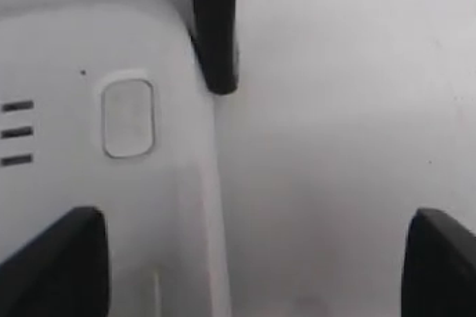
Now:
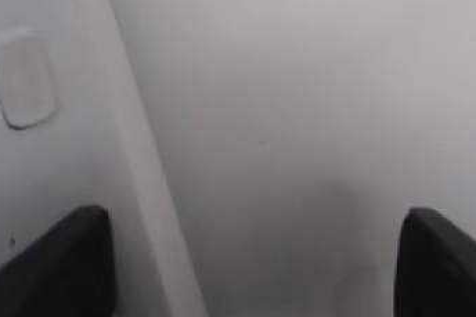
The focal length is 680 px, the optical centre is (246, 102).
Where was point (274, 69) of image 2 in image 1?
out of view
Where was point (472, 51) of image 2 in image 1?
out of view
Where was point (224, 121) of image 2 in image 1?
out of view
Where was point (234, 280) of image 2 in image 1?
out of view
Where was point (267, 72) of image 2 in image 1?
out of view
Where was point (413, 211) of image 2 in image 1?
on the gripper
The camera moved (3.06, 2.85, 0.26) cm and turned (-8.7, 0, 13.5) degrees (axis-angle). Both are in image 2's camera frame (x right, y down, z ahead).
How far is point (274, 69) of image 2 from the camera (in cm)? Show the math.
In image 1: out of view, so can't triangulate
Estimated depth ≈ 15.6 cm
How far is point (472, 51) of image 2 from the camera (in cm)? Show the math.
In image 1: out of view, so can't triangulate
Estimated depth ≈ 14.9 cm
